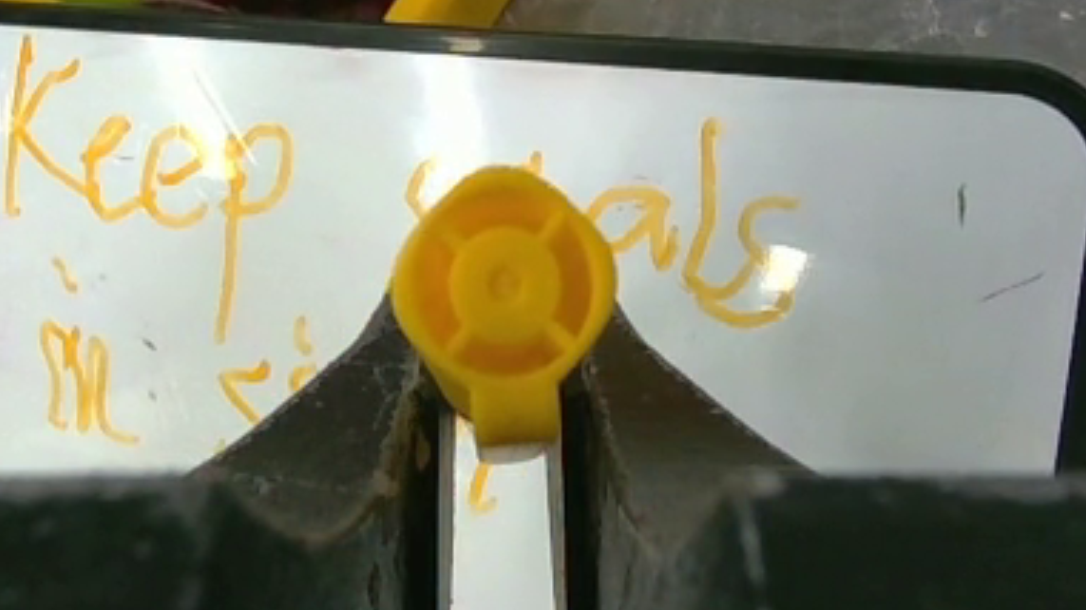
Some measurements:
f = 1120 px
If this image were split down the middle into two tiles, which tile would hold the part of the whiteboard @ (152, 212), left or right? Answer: Left
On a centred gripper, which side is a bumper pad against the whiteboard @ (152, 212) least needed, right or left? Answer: Right
